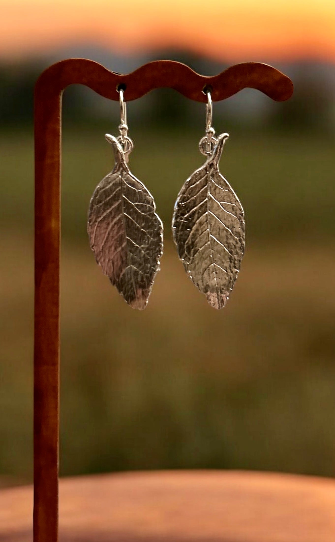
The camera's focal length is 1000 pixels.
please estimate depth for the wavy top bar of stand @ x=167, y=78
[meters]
0.205
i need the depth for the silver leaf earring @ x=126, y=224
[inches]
8.2
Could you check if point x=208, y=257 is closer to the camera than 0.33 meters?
yes
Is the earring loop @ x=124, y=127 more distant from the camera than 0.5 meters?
no
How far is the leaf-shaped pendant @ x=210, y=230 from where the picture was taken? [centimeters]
20.7
